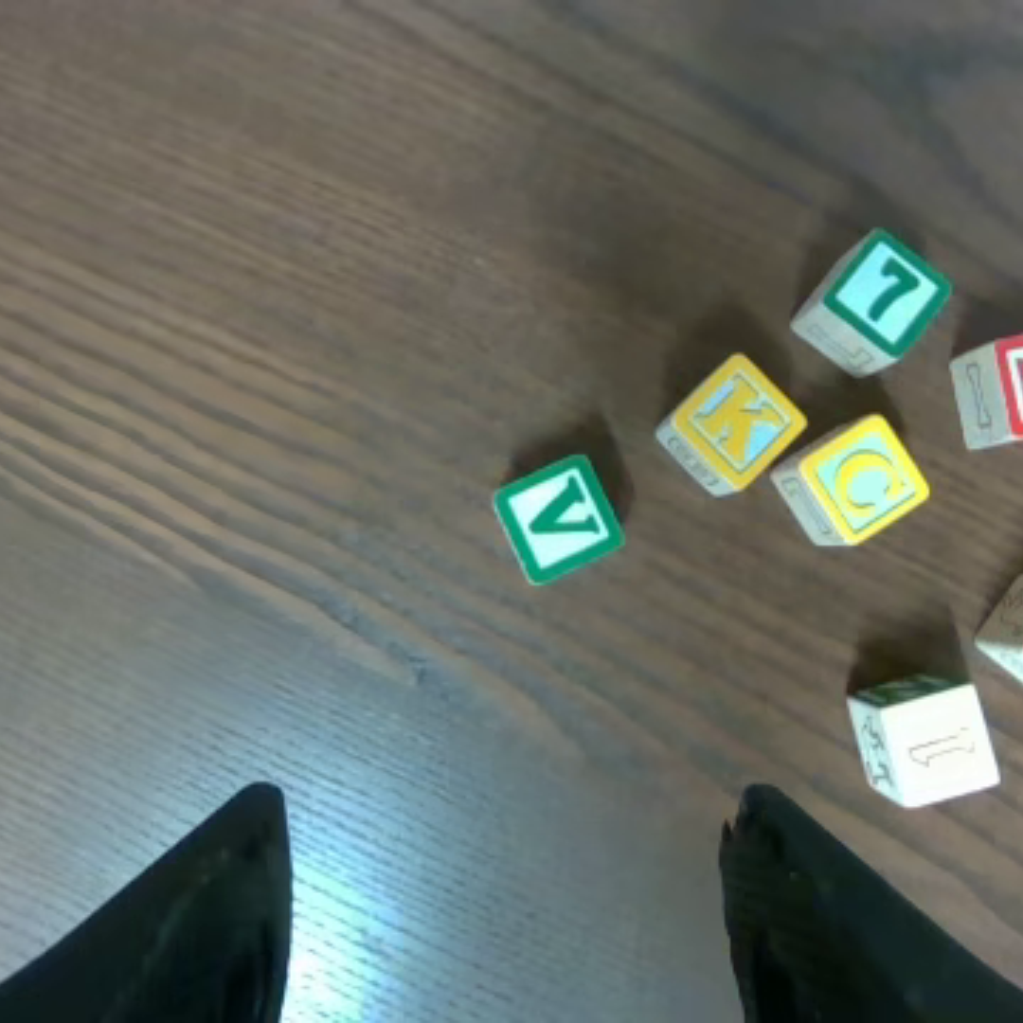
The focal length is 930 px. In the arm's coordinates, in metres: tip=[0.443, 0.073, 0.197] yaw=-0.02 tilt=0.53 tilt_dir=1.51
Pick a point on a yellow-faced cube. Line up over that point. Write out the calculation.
Yellow-faced cube: at (851, 481)
Where the gripper would land: (480, 666)
Gap right in the image ≈ 0.108 m
Gap up in the image ≈ 0.057 m
Image right, in the arm's axes = (cos(yaw), sin(yaw)) = (cos(-0.02), sin(-0.02)) = (1.000, -0.020)
Image up, in the arm's axes = (-sin(yaw), cos(yaw)) = (0.020, 1.000)
Move = gap right * image right + gap up * image up = 0.108 * (1.000, -0.020) + 0.057 * (0.020, 1.000) = (0.109, 0.055) m
Goal = tip + move = (0.443, 0.073) + (0.109, 0.055) = (0.552, 0.128) m
Length of the move = sqrt(0.109^2 + 0.055^2) = 0.122 m
Lined up before the move (within 0.02 m)? 0.122 >= 0.02, so no
